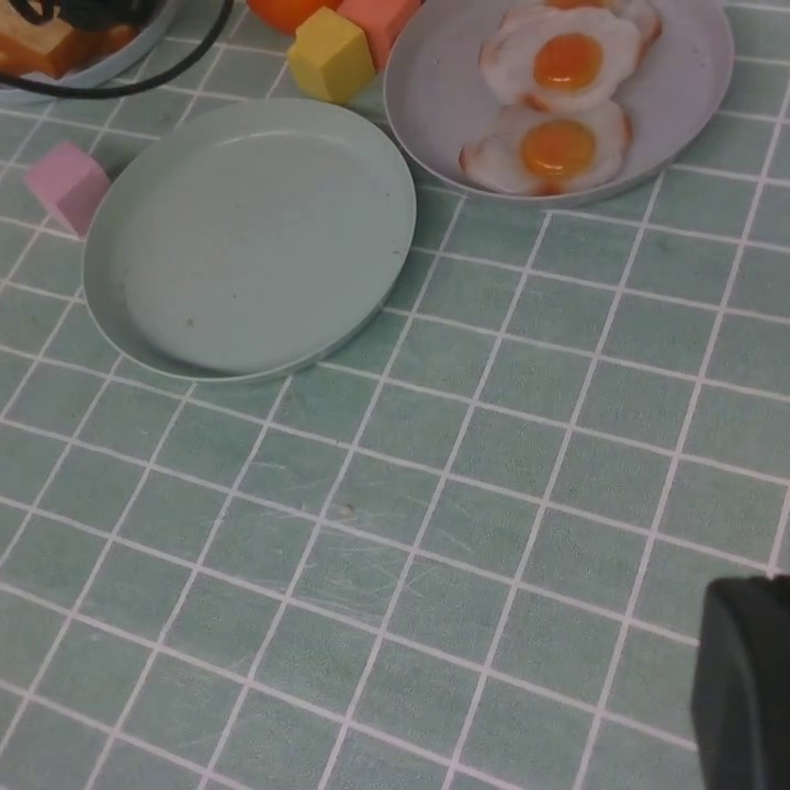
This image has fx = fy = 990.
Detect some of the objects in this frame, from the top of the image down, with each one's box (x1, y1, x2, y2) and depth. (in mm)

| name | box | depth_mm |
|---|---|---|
| gray plate | [384, 0, 734, 207] | 579 |
| fried egg | [479, 5, 643, 112] | 561 |
| yellow block | [287, 8, 375, 104] | 567 |
| light blue plate | [83, 99, 416, 381] | 562 |
| fried egg | [459, 100, 633, 196] | 539 |
| pink block | [25, 140, 110, 237] | 567 |

